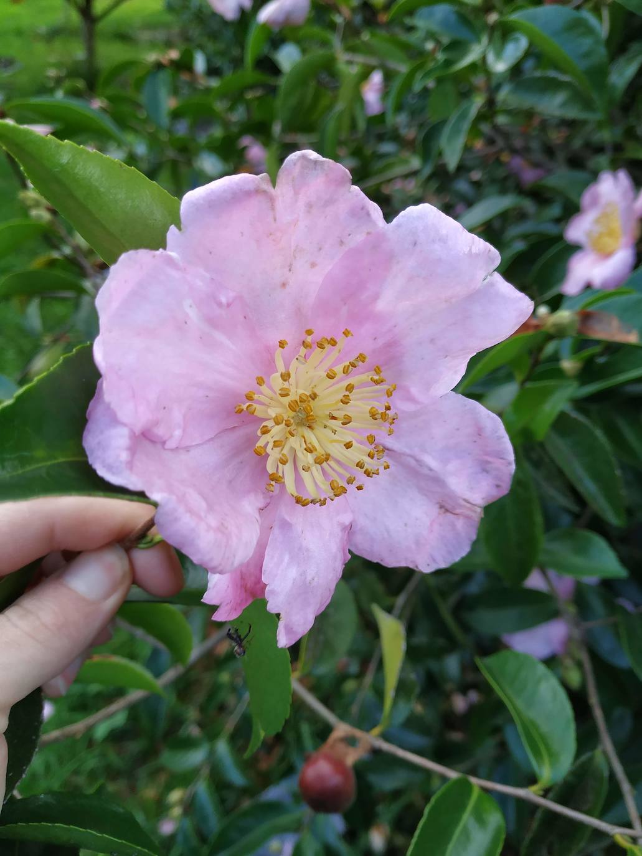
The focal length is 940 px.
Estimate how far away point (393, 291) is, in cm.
18.0
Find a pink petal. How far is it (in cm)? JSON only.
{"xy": [420, 300], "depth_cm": 18.0}
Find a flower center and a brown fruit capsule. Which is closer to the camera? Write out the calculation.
Flower center: pixel (321, 420), depth ≈ 19.9 cm
Brown fruit capsule: pixel (327, 782), depth ≈ 24.7 cm
Depths: 19.9 < 24.7
Closer: flower center
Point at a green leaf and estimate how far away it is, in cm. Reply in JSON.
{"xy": [265, 668], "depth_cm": 18.2}
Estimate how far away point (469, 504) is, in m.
0.186
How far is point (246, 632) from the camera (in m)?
0.181
